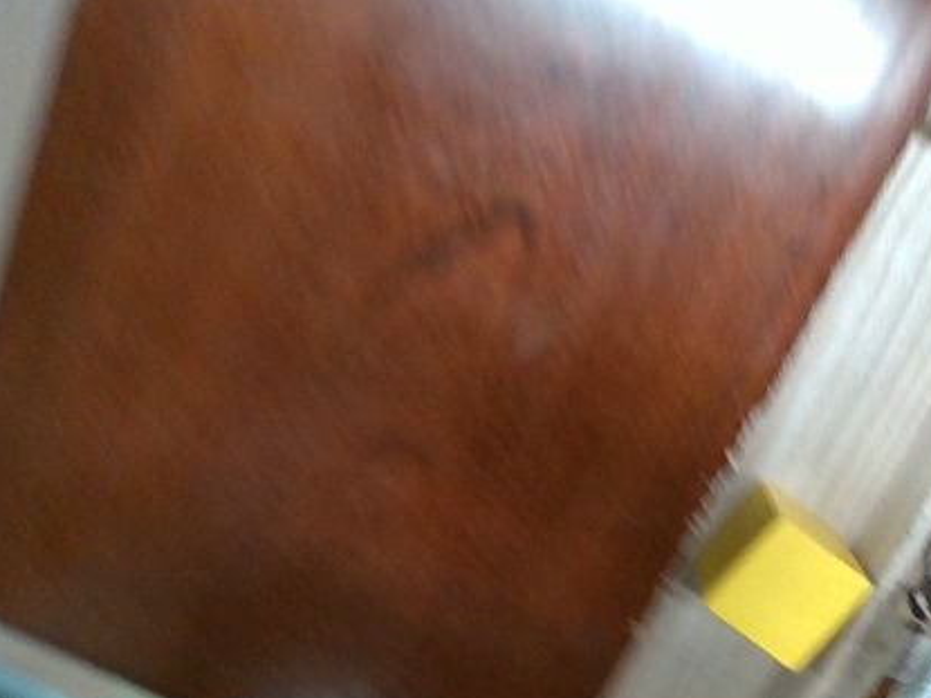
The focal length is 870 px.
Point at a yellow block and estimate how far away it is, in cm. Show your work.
Pixel: (781, 580)
Edges: (719, 527), (843, 626)
Apparent span = sqrt((843 - 719)**2 + (626 - 527)**2) = 159 px
Actual span ~ 6.3 cm
Distance from the camera = focal length * actual span / apparent span = 870 * 6.3 / 159 = 34.5 cm
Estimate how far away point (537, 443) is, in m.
0.298
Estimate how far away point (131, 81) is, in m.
0.277
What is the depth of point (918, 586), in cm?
33.7
